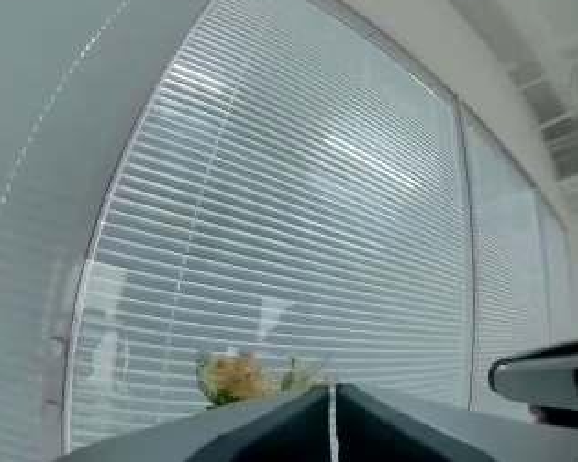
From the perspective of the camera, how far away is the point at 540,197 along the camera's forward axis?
1.61m

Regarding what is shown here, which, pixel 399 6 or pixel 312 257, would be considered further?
pixel 399 6

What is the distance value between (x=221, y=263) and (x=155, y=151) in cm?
24.6

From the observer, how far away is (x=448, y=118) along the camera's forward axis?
1.08 metres

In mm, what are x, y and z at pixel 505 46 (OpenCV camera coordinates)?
(1753, -1656, 1721)

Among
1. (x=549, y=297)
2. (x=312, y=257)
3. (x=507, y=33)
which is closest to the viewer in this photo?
(x=312, y=257)

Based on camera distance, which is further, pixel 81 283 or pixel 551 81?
pixel 551 81

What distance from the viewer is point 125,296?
42.9cm

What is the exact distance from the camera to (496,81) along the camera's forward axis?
1.64m

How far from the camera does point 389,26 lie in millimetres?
1007

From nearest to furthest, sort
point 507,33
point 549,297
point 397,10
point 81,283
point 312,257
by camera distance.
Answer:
point 81,283, point 312,257, point 397,10, point 549,297, point 507,33

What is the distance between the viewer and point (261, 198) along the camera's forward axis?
1.935 feet

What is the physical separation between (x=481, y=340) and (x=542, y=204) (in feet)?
5.18

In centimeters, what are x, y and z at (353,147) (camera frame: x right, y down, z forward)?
(17.5, -23.8, 75.5)

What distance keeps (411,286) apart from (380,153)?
41.7 centimetres

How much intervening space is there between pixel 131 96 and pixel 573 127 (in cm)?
366.7

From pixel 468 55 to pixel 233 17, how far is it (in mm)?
1613

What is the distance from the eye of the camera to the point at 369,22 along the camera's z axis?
0.93m

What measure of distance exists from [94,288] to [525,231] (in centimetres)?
189.2

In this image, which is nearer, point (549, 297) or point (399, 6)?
point (399, 6)

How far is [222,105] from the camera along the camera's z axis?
0.60m

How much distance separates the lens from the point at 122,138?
486 millimetres

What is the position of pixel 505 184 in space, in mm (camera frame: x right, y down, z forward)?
(1166, -288, 1235)
